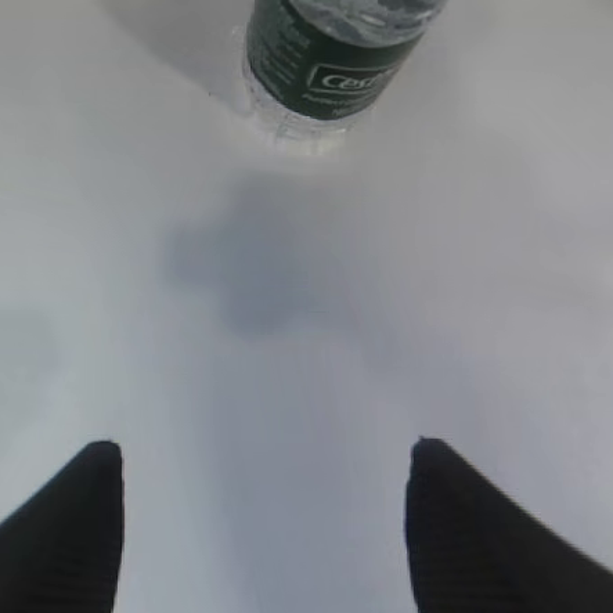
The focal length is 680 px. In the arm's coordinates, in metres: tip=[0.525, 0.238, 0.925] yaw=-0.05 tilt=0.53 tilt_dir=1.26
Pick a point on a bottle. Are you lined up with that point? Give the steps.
Bottle: at (332, 61)
Going straight down, the gripper lands at: (207, 448)
Gap right in the image ≈ 0.028 m
Gap up in the image ≈ 0.113 m
Image right, in the arm's axes = (cos(yaw), sin(yaw)) = (cos(-0.05), sin(-0.05)) = (0.999, -0.050)
Image up, in the arm's axes = (-sin(yaw), cos(yaw)) = (0.050, 0.999)
Move = gap right × image right + gap up × image up = 0.028 × (0.999, -0.050) + 0.113 × (0.050, 0.999) = (0.034, 0.111) m
Target = tip + move = (0.525, 0.238) + (0.034, 0.111) = (0.559, 0.349) m
Distance to move = √(0.034² + 0.111²) = 0.116 m
Lined up (within 0.02 m)? 0.116 ≥ 0.02, so no
